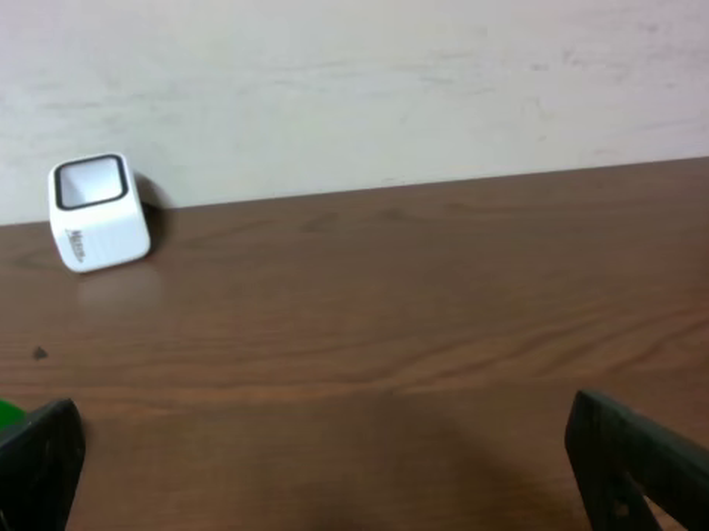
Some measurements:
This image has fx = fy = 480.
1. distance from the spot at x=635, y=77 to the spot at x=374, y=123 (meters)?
0.300 m
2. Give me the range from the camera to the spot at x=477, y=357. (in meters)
0.338 m
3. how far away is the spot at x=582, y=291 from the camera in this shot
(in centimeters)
39.8 cm
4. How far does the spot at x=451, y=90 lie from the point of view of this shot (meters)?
0.553 m
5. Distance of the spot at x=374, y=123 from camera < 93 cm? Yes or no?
Yes
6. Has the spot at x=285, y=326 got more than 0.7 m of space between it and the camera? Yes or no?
No
